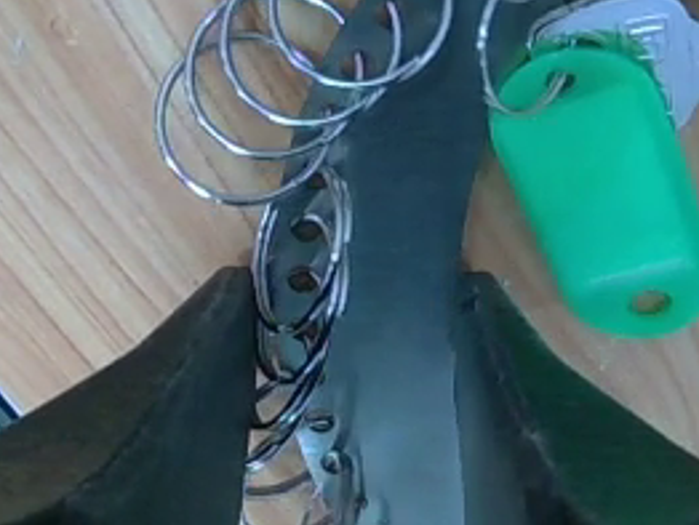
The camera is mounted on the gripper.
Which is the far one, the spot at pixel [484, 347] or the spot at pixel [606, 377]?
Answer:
The spot at pixel [606, 377] is further.
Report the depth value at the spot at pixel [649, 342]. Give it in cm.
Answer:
Roughly 15.3 cm from the viewpoint.
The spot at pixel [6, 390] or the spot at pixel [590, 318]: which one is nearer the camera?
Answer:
The spot at pixel [590, 318], I think.
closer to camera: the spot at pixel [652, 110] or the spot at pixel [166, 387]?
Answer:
The spot at pixel [166, 387] is closer.
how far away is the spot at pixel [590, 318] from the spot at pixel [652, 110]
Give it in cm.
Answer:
About 3.1 cm, straight-line.
